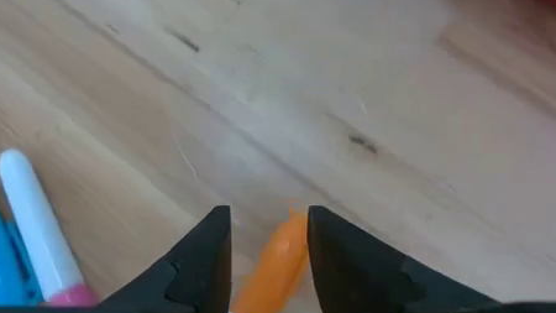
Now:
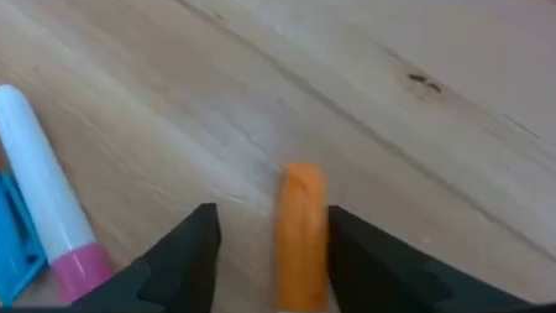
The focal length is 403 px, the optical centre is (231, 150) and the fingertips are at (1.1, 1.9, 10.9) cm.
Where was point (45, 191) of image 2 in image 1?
[45, 239]
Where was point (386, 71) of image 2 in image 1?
[331, 135]
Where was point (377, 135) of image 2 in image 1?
[322, 188]
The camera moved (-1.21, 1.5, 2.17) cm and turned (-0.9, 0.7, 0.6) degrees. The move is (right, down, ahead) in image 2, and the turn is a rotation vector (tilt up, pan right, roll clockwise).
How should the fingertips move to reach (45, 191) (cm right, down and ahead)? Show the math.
Same point in image 1: (45, 239)
Lens distortion: small
Without the rotation = (45, 239) rotated by (0.9, -0.7, -0.6) degrees = (41, 235)
Disparity in y = 235 - 191 = 44 px
Pixels from centre = 235 - 150 = 85 px
Depth = (focal length * move down - pixels from centre * move ahead) / disparity = (403 * 1.5 - 85 * 2.17) / 44 = (604.5 - 184.45) / 44 = 420.05 / 44 = 9.5 cm
Right of the camera = (x - centre x) * depth / focal length = (45 - 231) * 9.5 / 403 = -4.4 cm
Down from the camera = (y - centre y) * depth / focal length = (191 - 150) * 9.5 / 403 = 1.0 cm
Offset = (right, down, depth) - fingertips = (-4.4, 1.0, 9.5) - (1.1, 1.9, 10.9) = (-5.5, -0.9, -1.4) cm
Would the fingertips close on that exact spot? no
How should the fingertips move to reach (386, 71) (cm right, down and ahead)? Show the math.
Same point in image 1: (331, 135)
Lens distortion: small
Without the rotation = (331, 135) rotated by (0.9, -0.7, -0.6) degrees = (326, 128)
Disparity in x = 326 - 386 = -60 px
Pixels from centre = 326 - 231 = 95 px
Depth = (focal length * move right - pixels from centre * move ahead) / disparity = (403 * (-1.21) - 95 * 2.17) / (-60) = (-487.63 - 206.15) / (-60) = -693.78 / (-60) = 11.6 cm
Right of the camera = (x - centre x) * depth / focal length = (386 - 231) * 11.6 / 403 = 4.5 cm
Down from the camera = (y - centre y) * depth / focal length = (71 - 150) * 11.6 / 403 = -2.3 cm
Offset = (right, down, depth) - fingertips = (4.5, -2.3, 11.6) - (1.1, 1.9, 10.9) = (3.4, -4.2, 0.7) cm
Would the fingertips close on that exact spot? no
